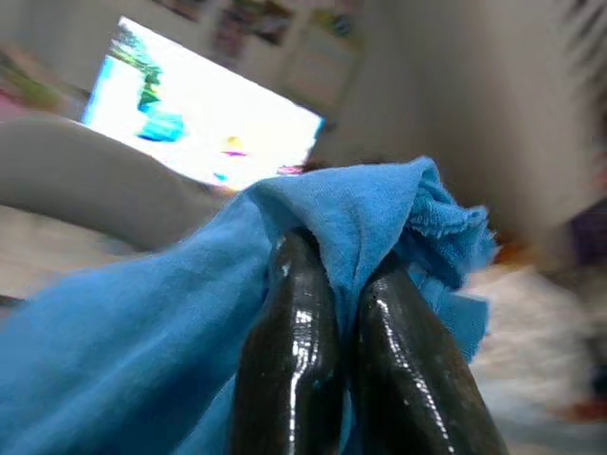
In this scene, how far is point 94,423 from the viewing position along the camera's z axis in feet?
0.253

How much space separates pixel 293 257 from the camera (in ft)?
0.240

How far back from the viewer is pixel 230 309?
0.309ft

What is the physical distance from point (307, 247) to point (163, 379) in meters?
0.043

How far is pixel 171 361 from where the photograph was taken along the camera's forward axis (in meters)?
0.084

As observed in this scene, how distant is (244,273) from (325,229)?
0.033m

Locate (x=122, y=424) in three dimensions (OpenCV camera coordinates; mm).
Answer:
(-37, 40, 78)

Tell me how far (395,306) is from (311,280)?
15 millimetres

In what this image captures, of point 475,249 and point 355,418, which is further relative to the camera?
point 475,249

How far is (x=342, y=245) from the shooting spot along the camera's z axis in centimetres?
7.3

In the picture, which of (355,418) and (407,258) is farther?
(407,258)

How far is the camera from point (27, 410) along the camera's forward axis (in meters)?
0.081

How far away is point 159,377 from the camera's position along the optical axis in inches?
3.24

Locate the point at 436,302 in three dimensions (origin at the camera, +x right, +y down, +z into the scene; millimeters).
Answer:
(34, 20, 100)

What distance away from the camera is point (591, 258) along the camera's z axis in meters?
0.812

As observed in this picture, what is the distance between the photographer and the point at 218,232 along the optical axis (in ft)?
0.366

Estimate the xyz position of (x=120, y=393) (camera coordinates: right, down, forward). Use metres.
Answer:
(-0.038, 0.035, 0.080)

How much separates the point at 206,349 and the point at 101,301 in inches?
1.28

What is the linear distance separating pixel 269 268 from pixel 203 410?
0.036m

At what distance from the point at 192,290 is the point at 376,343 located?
55mm

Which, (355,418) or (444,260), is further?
(444,260)
